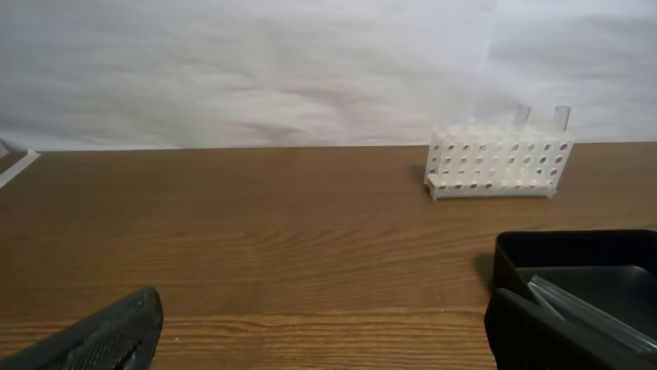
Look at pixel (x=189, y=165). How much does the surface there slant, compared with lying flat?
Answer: 0°
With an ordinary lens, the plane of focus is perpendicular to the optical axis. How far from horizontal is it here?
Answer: 60°
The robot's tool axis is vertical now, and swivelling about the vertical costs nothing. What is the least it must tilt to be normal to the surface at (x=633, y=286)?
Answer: 2°
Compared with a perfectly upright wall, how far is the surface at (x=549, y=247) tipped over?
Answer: 7°
